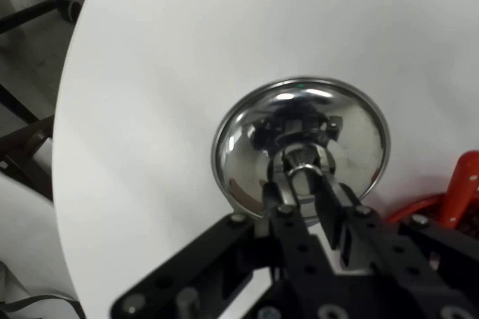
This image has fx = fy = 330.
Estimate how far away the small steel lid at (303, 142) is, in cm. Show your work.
Physical size ≈ 10.4 cm
Edge pixels: (211, 160), (386, 126)
Apparent size = √((386 − 211)² + (160 − 126)²) = 178 px
Depth = focal length × physical size ÷ apparent size = 330 × 10.4 ÷ 178 = 19.3 cm
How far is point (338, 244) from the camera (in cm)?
14.2
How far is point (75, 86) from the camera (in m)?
0.312
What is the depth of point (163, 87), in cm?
30.1
